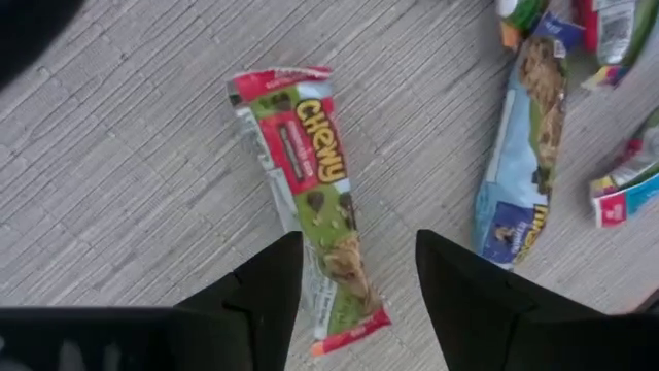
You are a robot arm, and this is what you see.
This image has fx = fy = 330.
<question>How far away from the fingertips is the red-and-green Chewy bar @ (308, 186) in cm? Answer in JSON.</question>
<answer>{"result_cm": 4.1}</answer>
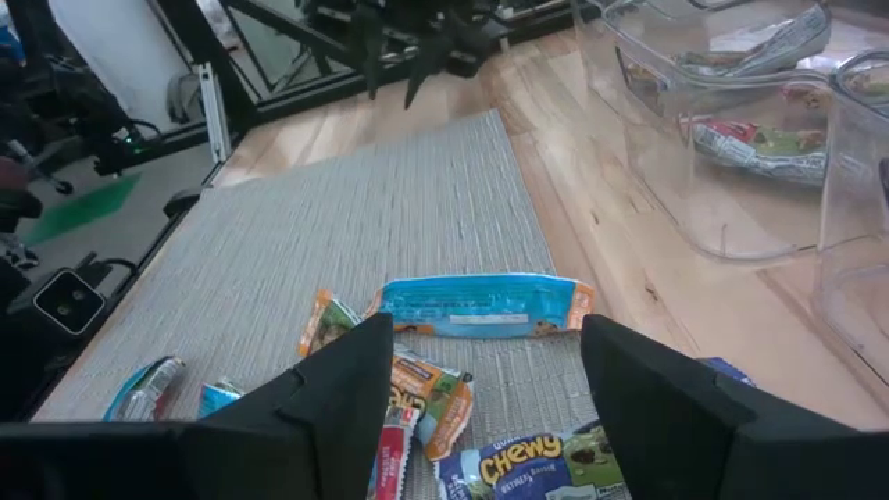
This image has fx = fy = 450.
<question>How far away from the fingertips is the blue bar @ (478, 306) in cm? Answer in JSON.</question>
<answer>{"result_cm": 15.0}</answer>
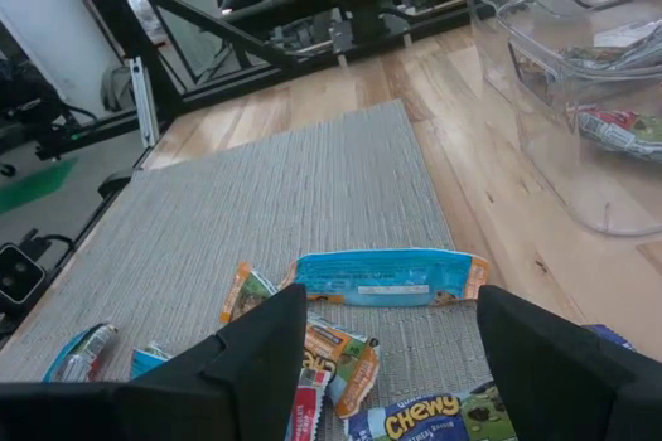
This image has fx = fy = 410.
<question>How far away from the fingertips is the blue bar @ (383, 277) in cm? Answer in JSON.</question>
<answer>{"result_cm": 15.1}</answer>
